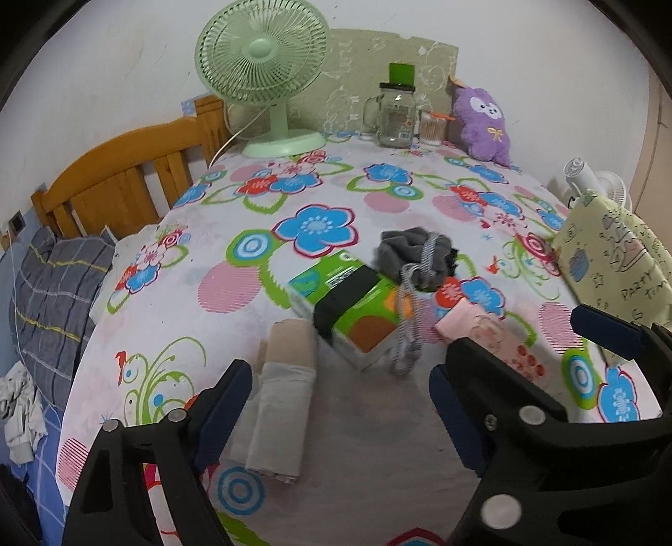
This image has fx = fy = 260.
Tell me: point [215, 235] or point [286, 403], which is nearer the camera?
point [286, 403]
Is point [239, 353] nearer the camera than the flowered table seen at [378, 483], or is it the reverse?
the flowered table seen at [378, 483]
Report the depth value at the folded beige cloth seen at [282, 403]. Roughly is fine.
12 cm
what is distance of point [205, 226] to the camera
Roughly is fine.
26 cm
Now find how far point [215, 235] is from point [385, 376]. Roughly is fine.
22 cm
quick q: point [500, 114] under 30 cm from the cam? Return a boolean.
false
How far back from the lens is point [427, 344]? Roughly is fine.
16 cm
